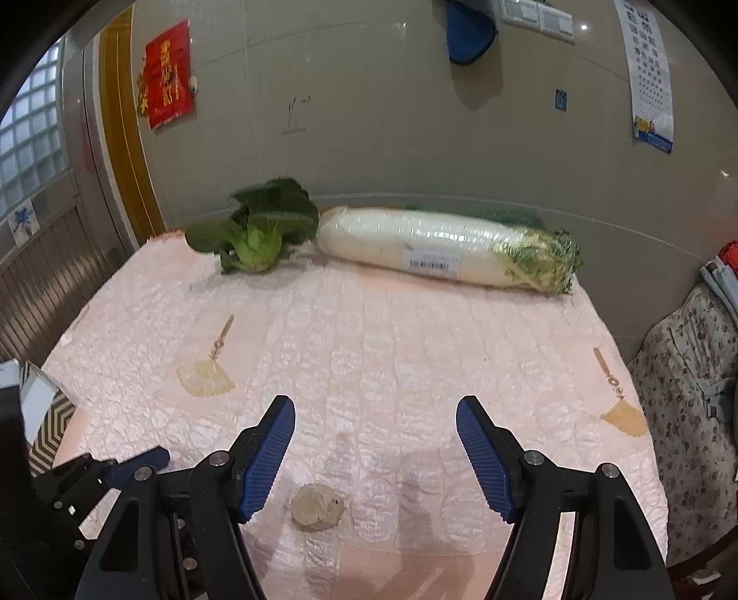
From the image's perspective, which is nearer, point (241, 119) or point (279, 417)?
point (279, 417)

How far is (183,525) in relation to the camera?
92 mm

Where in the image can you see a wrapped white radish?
(443, 251)

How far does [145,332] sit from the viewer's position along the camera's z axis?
0.917ft

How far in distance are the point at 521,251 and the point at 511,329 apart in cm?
8.0

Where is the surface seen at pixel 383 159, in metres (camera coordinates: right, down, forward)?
(0.026, -0.345, 0.513)

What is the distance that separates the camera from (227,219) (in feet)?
0.933

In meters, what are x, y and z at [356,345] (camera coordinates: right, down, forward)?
(-0.012, 0.016, 0.251)

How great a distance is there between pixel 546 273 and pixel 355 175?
0.449 meters

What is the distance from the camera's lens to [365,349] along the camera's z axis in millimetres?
247

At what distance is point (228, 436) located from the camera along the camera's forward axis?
189 millimetres

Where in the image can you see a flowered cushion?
(693, 369)

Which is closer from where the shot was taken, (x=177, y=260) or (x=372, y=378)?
(x=372, y=378)

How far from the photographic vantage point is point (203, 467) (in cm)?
6.8

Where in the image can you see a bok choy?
(258,231)

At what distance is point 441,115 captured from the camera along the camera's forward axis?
43.0cm

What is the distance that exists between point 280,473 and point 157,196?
0.837 meters

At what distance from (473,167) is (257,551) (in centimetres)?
66.3

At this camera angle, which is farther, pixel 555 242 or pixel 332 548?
pixel 555 242

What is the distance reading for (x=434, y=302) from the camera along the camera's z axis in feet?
0.941
